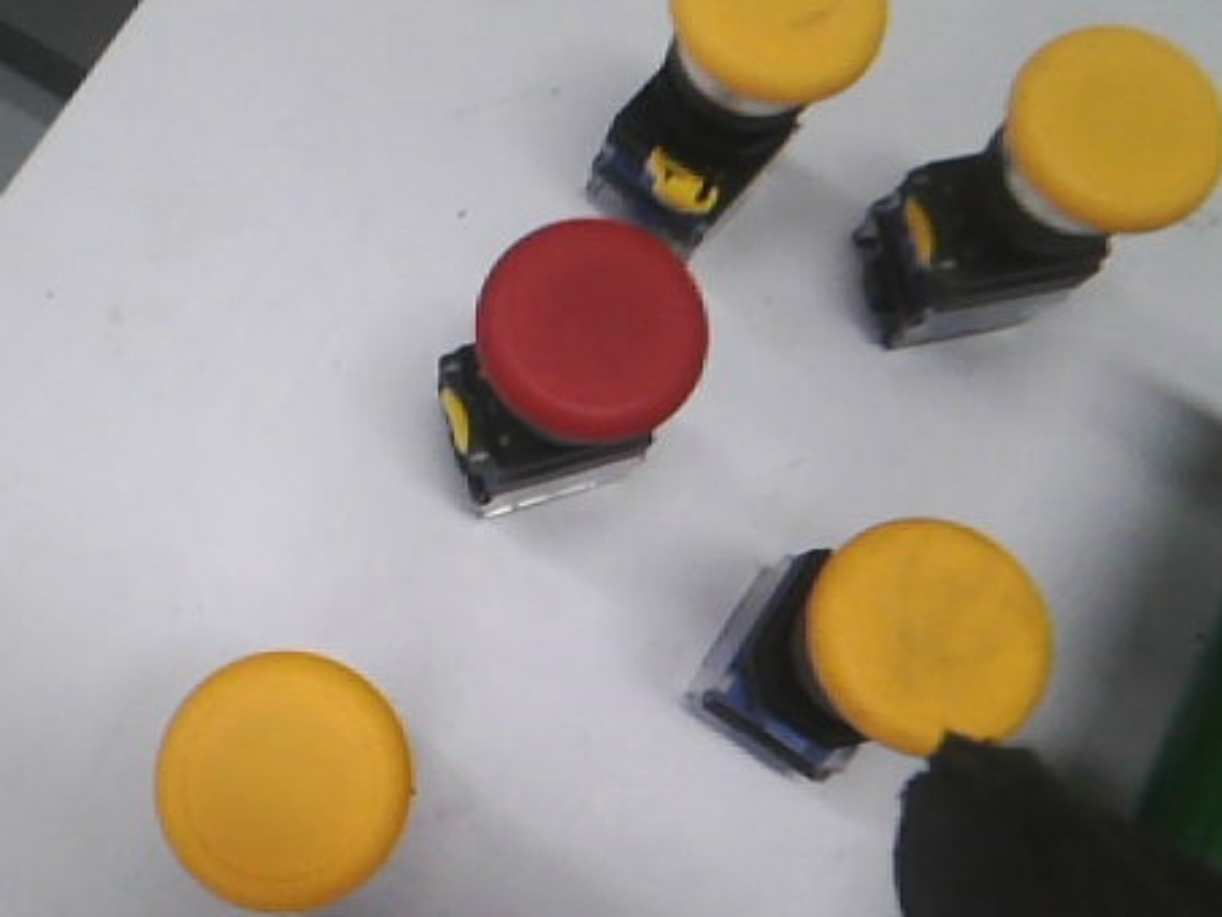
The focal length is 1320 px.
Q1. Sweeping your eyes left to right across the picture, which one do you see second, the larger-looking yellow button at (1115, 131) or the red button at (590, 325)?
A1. the larger-looking yellow button

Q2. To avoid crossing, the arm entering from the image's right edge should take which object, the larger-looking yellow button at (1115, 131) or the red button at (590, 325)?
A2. the larger-looking yellow button

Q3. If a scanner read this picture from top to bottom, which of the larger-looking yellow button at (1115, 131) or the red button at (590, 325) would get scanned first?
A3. the larger-looking yellow button

